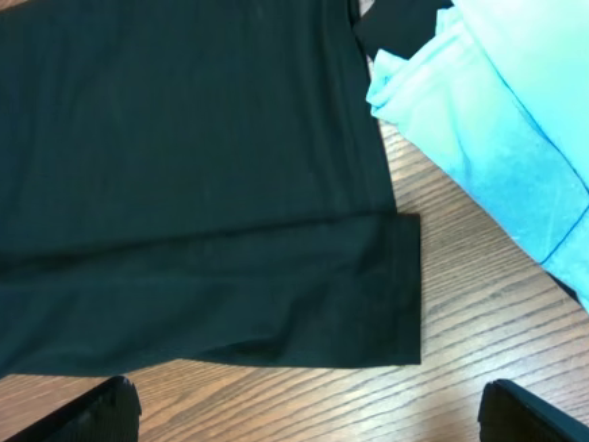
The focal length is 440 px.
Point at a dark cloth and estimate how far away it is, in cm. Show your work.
Position in the image: (395, 29)
Opposite edges: (354, 29), (434, 29)
Size in the image = 434 - 354 = 80 px
Physical size ~ 4.7 cm
Depth = focal length * physical size / size in the image = 440 * 4.7 / 80 = 25.9 cm
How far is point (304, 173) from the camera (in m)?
0.316
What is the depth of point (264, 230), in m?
0.333
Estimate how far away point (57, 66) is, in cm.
33.9
